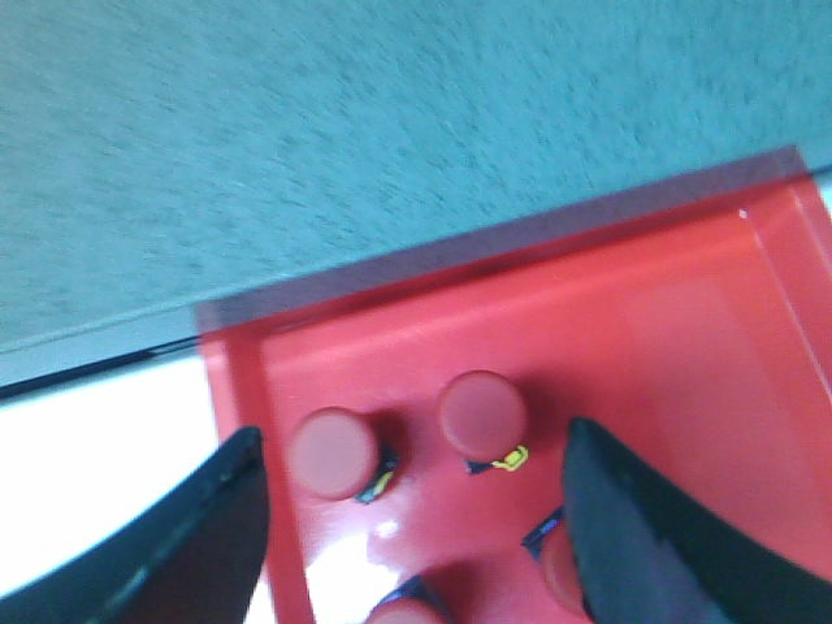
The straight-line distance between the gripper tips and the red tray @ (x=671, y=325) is 27 cm.
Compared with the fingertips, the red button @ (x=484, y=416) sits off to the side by 3 cm to the right.
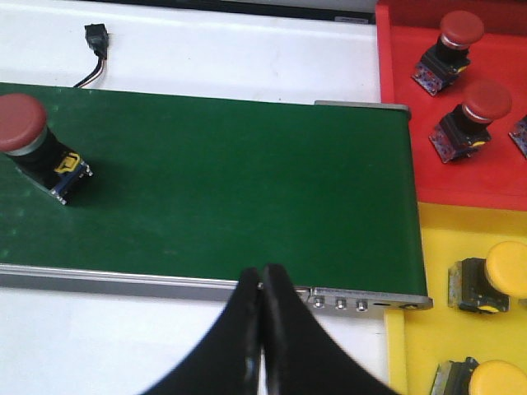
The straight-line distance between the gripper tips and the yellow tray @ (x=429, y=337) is 25 cm.
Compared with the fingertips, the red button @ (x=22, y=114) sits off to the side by 14 cm to the left.
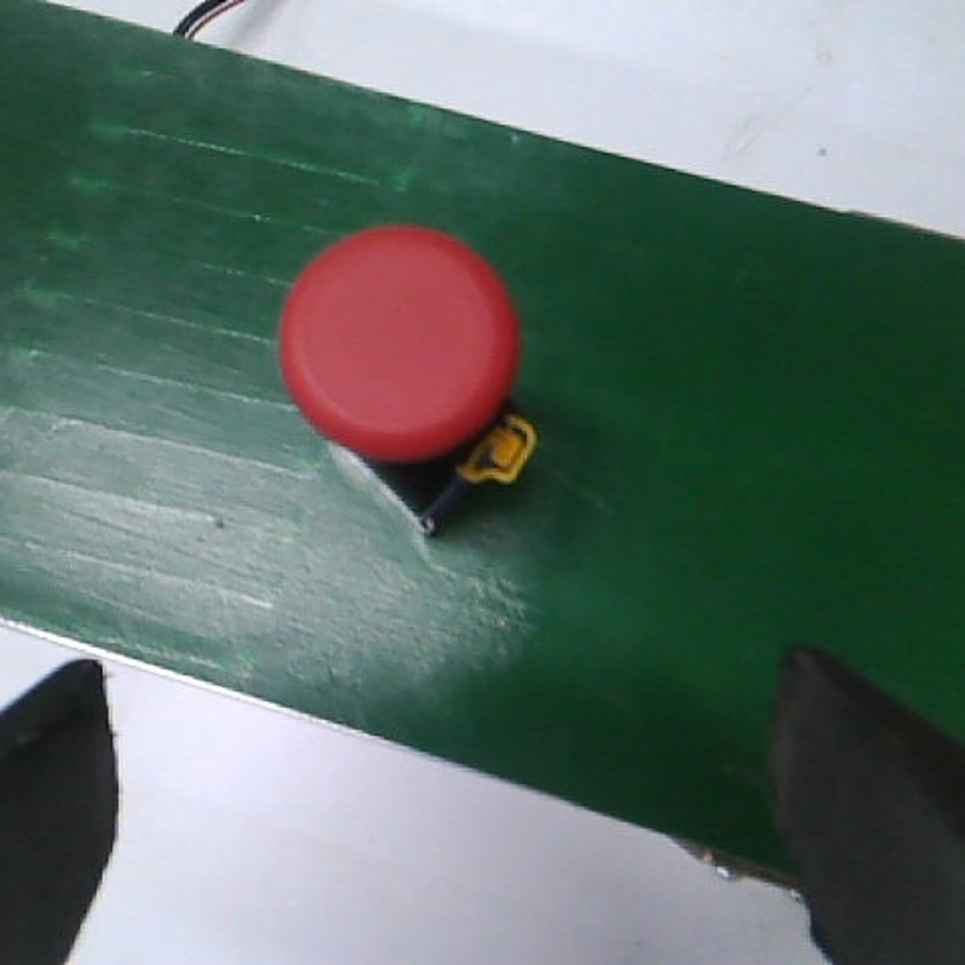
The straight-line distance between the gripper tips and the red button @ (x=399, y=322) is 7 cm.
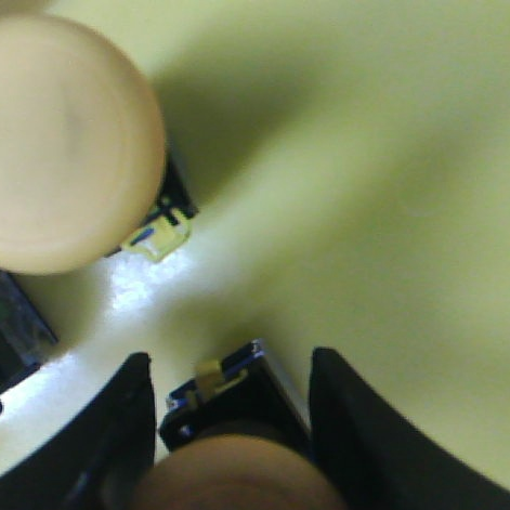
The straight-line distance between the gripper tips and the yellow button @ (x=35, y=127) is 7 cm.
